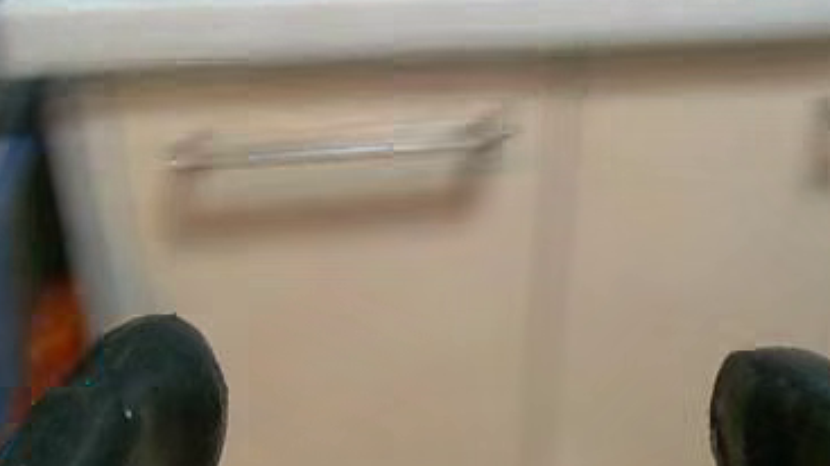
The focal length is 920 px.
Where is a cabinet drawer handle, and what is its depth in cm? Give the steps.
Location: (471, 141)
Edge pixels: (167, 158), (515, 134)
Span in pixels = sqrt((515 - 167)**2 + (158 - 134)**2) = 349 px
Physical span ~ 20.9 cm
Depth = focal length * physical span / span in pixels = 920 * 20.9 / 349 = 55.1 cm
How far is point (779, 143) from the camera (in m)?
0.600
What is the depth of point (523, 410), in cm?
67.0
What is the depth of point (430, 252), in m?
0.597
